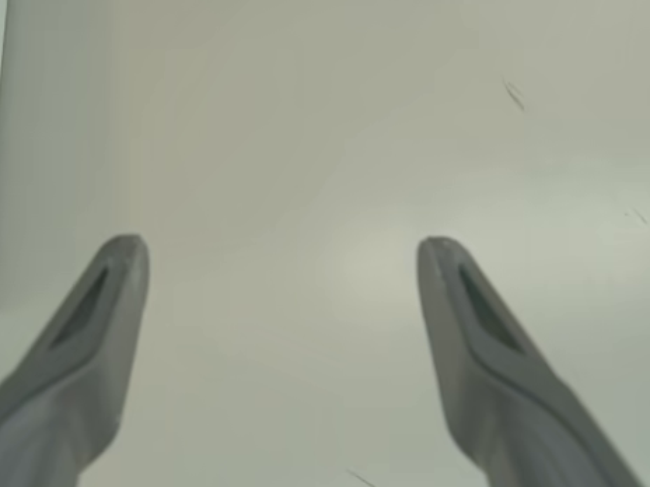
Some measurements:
[request] what is distance of the surface at (568, 32) to the camera
[reply] Its depth is about 68.8 centimeters.
[request] Any idea how far the surface at (289, 163) is from the surface at (568, 32)?
[reply] Close to 34.0 centimeters.
[request] How much distance separates the camera from the surface at (289, 163)?
[reply] Approximately 53.2 centimeters.
[request] Please determine how far apart the surface at (109, 302) and the surface at (156, 6) are.
[reply] Straight line: 57.4 centimeters.
